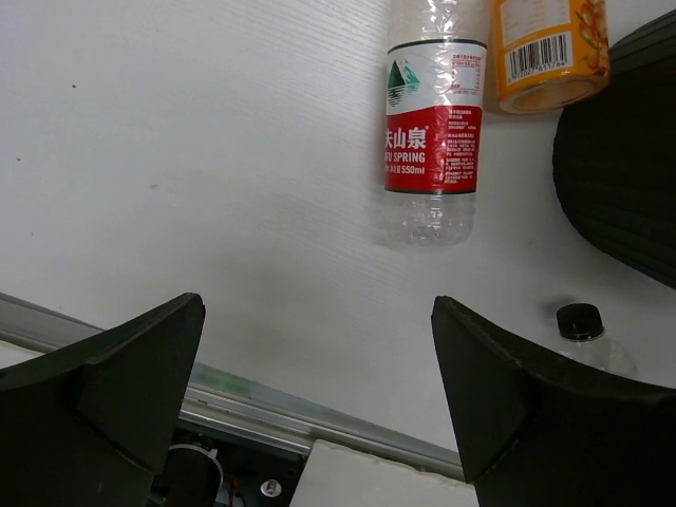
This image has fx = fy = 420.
Input: Tell me the sideways distance I'd have to cover to line up with the red-labelled bottle seen at x=433, y=136.
Output: 6.8 cm to the right.
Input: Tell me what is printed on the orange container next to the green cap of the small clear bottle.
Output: The small clear bottle's cap is black, not green, and the orange container beyond it has a barcode printed on it.
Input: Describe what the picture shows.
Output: Two dark gripper fingers reach over a pale tabletop that holds a clear plastic bottle with a red and white label, an orange container with a barcode, a clear bottle with a black cap and a dark ribbed object at the right edge.
Input: What is the lateral distance, with direction, from the gripper tips to the point seen at x=622, y=160?
Output: 17.0 cm to the right.
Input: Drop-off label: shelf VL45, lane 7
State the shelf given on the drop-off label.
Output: The shelf is VL45.
